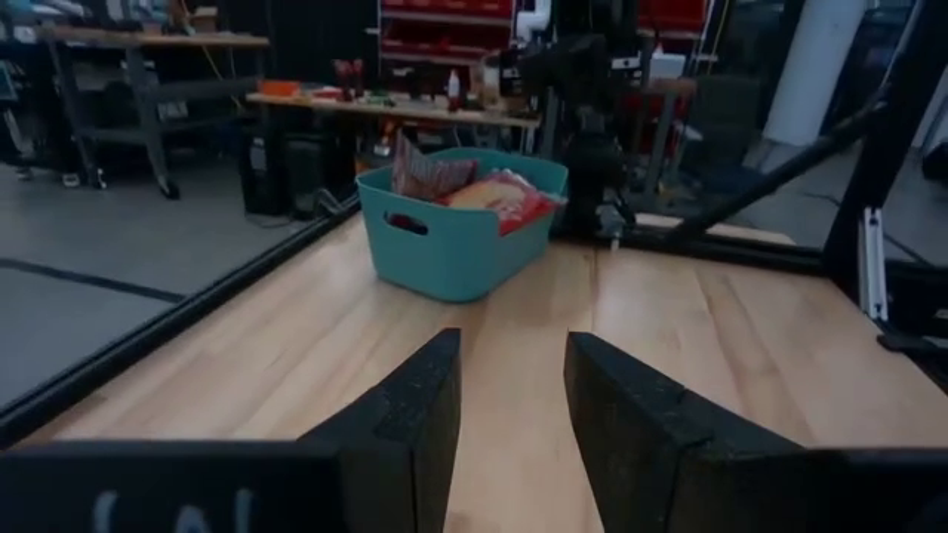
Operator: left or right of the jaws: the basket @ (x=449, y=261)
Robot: I'm going with left.
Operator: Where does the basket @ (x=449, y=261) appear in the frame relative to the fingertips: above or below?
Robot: The basket @ (x=449, y=261) appears above the fingertips in the frame.
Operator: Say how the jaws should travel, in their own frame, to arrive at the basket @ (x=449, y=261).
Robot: Shift 4.1 centimetres left, 11.0 centimetres down and 38.7 centimetres forward.
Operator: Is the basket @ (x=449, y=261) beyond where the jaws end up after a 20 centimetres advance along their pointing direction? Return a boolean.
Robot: true
